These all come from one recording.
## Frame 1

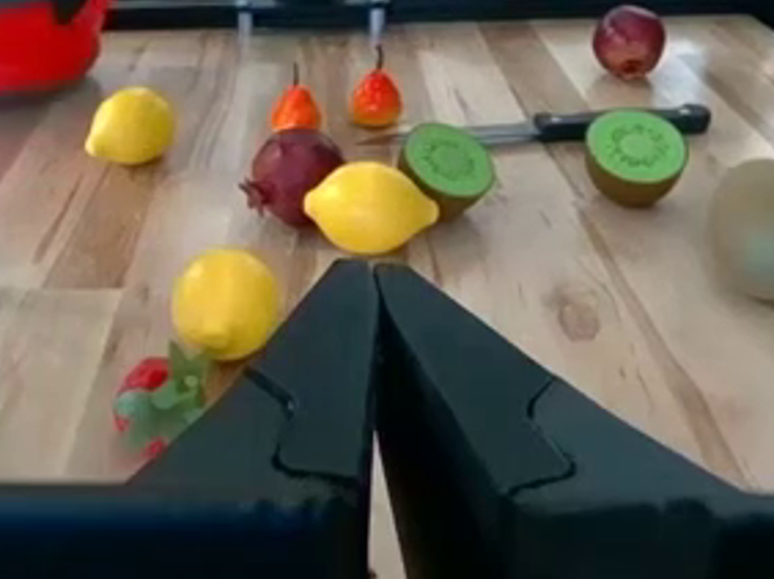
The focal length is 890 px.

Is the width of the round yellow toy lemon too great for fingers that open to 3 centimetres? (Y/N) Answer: Y.
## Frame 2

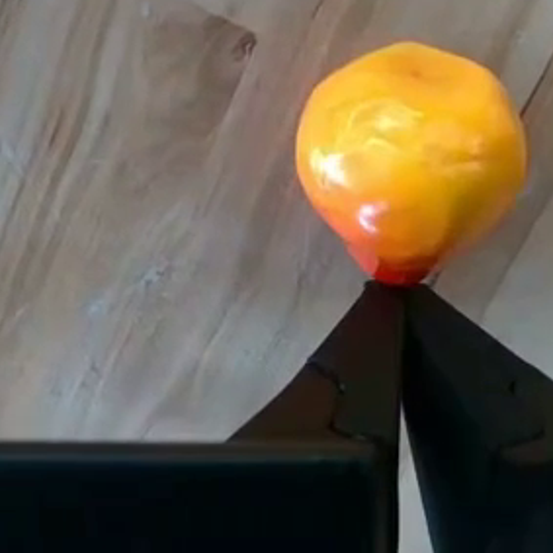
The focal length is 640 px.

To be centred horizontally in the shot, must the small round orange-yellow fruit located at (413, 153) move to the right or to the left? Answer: Left.
